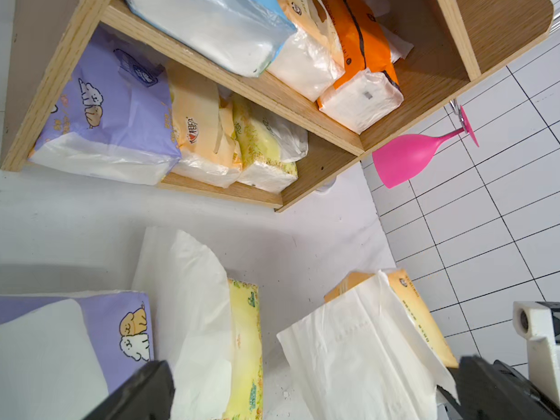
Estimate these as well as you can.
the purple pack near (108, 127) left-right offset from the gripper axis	Left by 16 cm.
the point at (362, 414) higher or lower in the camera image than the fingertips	Lower.
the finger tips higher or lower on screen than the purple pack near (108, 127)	Lower.
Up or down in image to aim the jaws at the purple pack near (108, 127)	Up.
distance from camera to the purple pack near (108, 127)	25 cm.
